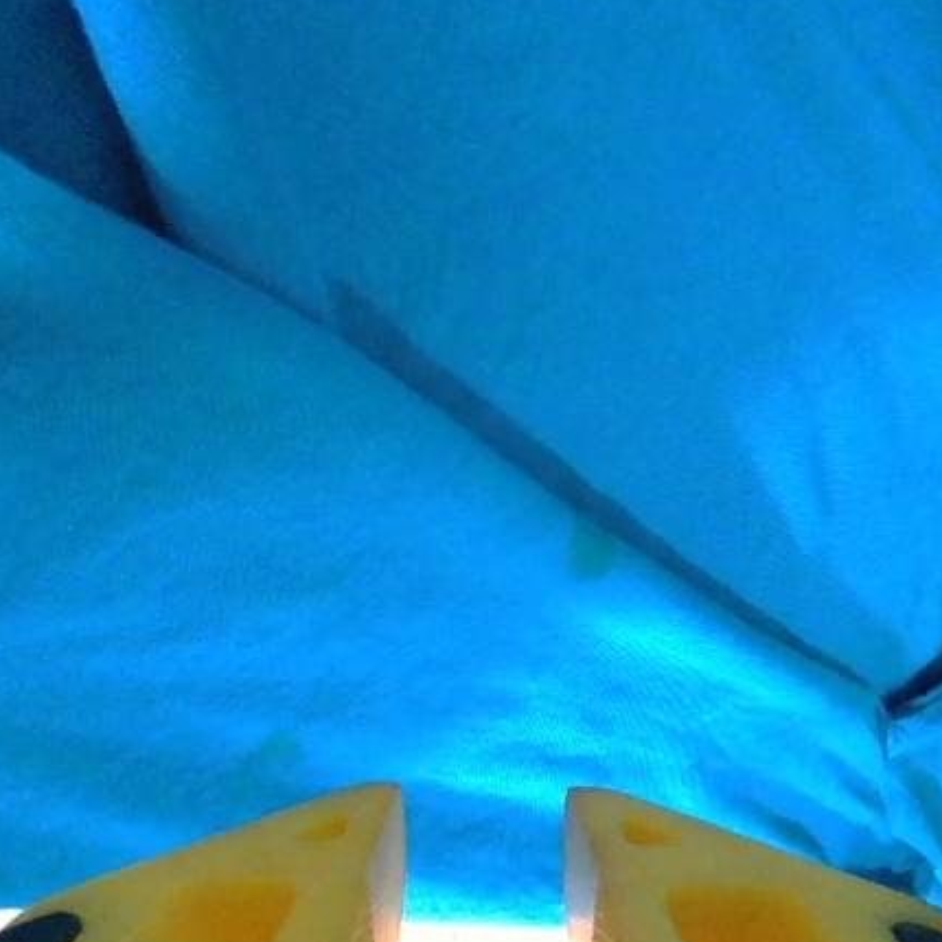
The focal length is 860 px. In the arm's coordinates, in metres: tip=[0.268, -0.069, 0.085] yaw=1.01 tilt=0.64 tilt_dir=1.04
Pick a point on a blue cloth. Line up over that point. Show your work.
Blue cloth: pixel (494, 404)
Spot straight below the gripper: (234, 572)
Offset right in the image ~ 0.054 m
Offset up in the image ~ 0.020 m
Image right, in the arm's axes = (cos(yaw), sin(yaw)) = (cos(1.01), sin(1.01)) = (0.532, 0.847)
Image up, in the arm's axes = (-sin(yaw), cos(yaw)) = (-0.847, 0.532)
Move = offset right * image right + offset up * image up = 0.054 * (0.532, 0.847) + 0.020 * (-0.847, 0.532) = (0.012, 0.056) m
New position = tip + move = (0.268, -0.069) + (0.012, 0.056) = (0.280, -0.013) m
Length of the move = sqrt(0.012**2 + 0.056**2) = 0.057 m
Lined up already (within 0.02 m)? 0.057 >= 0.02, so no
